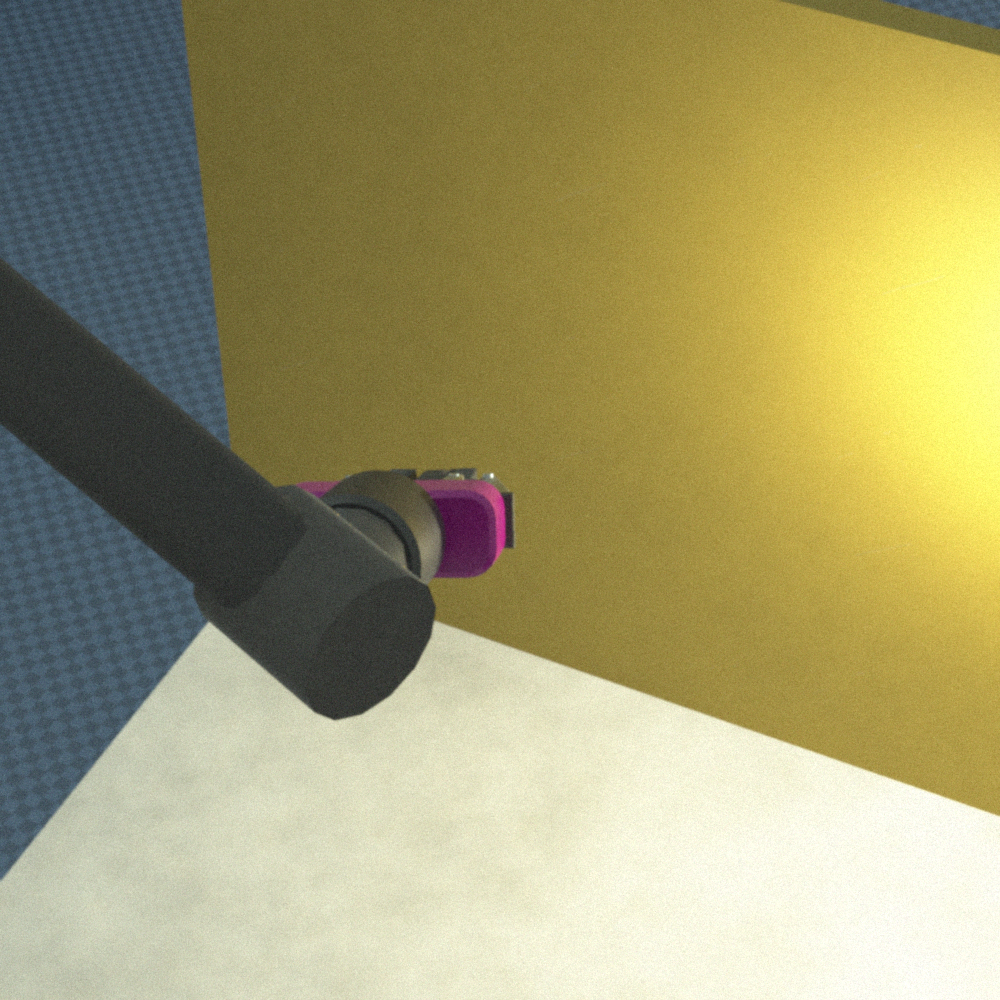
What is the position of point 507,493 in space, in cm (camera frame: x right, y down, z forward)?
(0.3, -0.3, 111.0)

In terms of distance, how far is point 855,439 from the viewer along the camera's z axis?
4.601ft

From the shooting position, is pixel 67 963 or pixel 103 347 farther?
pixel 67 963

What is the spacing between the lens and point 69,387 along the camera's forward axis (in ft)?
2.989

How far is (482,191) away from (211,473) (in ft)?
1.715

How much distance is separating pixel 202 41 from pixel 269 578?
1.928 feet

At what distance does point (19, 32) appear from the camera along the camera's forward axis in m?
3.496

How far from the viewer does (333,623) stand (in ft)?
2.965

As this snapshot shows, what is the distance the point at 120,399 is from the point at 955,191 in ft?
1.667

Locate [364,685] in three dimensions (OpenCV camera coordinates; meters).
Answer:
(-0.047, 0.064, 0.935)

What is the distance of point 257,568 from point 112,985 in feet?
1.967

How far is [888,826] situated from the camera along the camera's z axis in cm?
152.9

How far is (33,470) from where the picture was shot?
113.30 inches

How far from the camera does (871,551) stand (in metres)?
1.448

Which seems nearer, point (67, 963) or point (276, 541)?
point (276, 541)

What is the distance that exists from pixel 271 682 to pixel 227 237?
27.4cm

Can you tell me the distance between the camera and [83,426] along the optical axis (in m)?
0.912

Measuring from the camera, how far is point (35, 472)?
287.6cm

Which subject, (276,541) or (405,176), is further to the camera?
(405,176)

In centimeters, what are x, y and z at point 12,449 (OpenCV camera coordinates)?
(-52.1, -5.4, 290.3)

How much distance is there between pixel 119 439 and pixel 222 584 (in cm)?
6.1
